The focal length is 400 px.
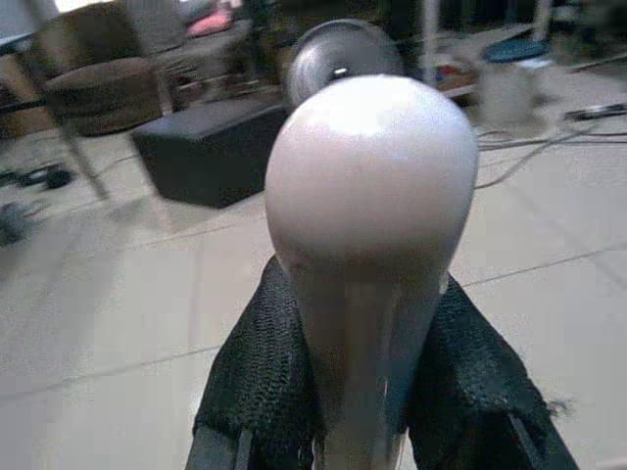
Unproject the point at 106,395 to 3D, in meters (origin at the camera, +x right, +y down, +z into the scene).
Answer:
(-0.463, 0.342, 0.860)

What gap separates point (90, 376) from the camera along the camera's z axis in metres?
0.90

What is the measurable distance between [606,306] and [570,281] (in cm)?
8.7

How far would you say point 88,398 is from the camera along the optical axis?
860mm

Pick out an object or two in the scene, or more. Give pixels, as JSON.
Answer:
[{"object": "light bulb", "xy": [370, 195]}]

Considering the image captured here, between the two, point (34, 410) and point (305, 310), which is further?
point (34, 410)

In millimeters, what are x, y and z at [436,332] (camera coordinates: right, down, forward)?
(18, 15, 62)

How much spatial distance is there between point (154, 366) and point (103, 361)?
0.14 m

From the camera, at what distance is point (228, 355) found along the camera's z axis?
2.39 inches

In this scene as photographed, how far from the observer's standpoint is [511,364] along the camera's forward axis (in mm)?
59

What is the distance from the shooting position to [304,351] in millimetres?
59

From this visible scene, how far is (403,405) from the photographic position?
0.07 m

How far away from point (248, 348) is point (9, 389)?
3.762 ft

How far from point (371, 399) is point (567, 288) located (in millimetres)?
1010

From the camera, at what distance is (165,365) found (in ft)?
2.94

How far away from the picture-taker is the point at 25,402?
0.87 meters

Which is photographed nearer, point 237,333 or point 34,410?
point 237,333
